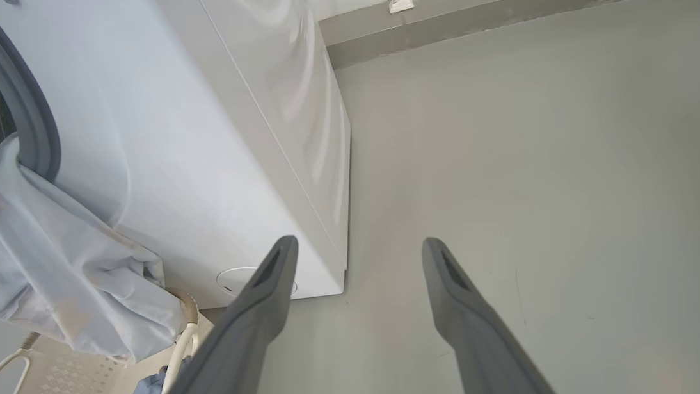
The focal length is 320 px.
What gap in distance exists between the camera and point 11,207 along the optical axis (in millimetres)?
262

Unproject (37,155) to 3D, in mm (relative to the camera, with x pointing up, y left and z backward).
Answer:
(34, 262, -255)

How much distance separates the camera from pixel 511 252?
1.269 feet

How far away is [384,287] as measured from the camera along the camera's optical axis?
0.411 metres

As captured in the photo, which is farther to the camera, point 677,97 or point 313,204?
point 677,97

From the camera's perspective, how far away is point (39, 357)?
1.263 ft

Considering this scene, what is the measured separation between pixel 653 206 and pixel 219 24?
0.490m

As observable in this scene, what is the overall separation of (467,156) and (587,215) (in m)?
0.179

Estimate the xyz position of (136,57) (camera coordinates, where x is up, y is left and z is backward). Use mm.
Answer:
(79, 121, -175)

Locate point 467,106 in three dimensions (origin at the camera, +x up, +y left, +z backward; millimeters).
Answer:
(165, -214, -568)

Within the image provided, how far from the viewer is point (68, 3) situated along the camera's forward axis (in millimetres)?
155

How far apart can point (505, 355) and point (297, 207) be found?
24.5 centimetres

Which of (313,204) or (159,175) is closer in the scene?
(159,175)

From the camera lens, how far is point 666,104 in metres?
0.439

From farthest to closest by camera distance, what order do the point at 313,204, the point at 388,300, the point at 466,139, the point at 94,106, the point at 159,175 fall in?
the point at 466,139
the point at 388,300
the point at 313,204
the point at 159,175
the point at 94,106

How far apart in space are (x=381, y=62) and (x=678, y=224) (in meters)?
0.619

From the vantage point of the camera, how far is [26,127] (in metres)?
0.232

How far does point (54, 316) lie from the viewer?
0.292m

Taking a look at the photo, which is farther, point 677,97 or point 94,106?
point 677,97

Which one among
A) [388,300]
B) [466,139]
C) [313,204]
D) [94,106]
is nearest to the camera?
[94,106]

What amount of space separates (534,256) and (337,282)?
0.237m

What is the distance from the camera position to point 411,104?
0.617 meters

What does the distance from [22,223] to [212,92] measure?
234mm
